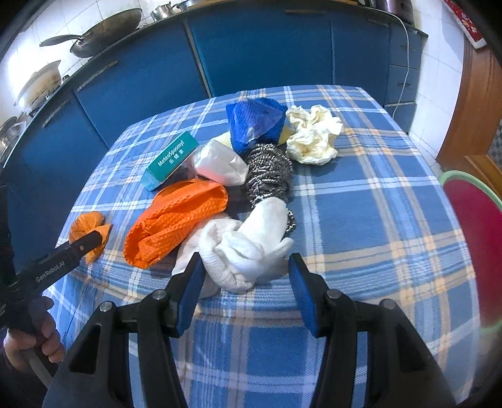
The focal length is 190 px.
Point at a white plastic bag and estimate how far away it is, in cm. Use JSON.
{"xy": [220, 163], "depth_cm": 12.6}
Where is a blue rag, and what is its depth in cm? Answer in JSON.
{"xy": [254, 122], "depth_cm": 15.6}
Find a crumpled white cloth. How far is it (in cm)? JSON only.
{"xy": [248, 248], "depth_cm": 11.0}
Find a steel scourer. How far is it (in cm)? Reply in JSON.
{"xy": [270, 176], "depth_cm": 13.8}
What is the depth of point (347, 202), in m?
0.15
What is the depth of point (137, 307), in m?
0.07
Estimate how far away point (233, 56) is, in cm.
43.7
